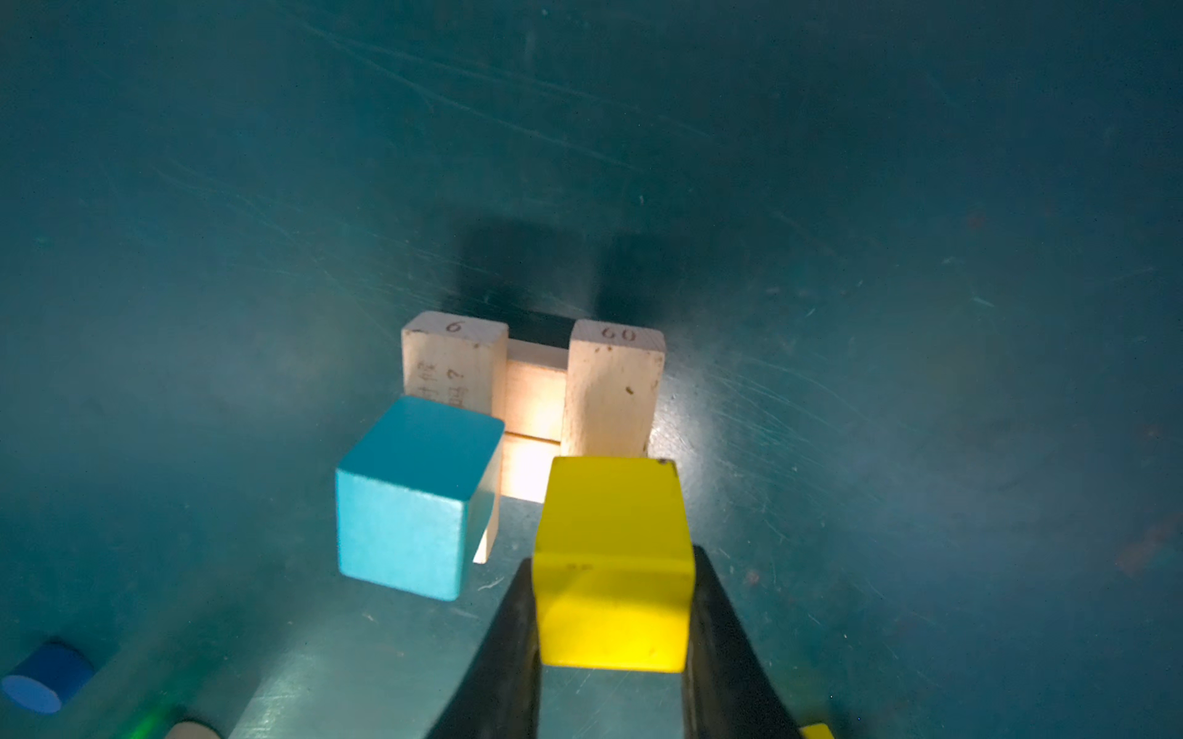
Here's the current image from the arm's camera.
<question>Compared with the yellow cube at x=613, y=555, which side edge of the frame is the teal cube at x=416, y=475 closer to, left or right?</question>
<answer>left</answer>
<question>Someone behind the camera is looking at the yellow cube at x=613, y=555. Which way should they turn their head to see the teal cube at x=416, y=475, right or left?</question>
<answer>left</answer>
